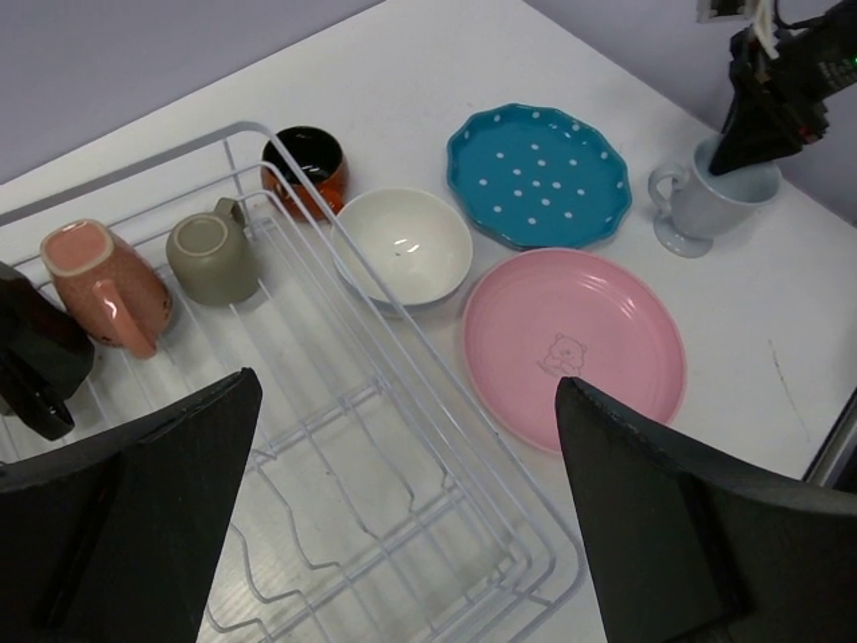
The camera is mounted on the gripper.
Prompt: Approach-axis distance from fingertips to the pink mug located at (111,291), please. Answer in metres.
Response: around 0.156 m

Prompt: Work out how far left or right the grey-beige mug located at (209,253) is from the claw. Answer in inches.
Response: 6.3 in to the left

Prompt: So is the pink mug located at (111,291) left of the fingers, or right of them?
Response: left

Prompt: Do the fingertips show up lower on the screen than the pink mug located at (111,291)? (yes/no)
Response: yes

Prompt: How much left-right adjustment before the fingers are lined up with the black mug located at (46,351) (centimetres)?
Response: 25.0 cm to the left

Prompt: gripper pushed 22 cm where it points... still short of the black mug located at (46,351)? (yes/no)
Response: no

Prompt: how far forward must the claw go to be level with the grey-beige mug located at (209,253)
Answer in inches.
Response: around 8.2 in

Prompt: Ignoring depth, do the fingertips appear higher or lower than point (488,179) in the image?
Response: lower

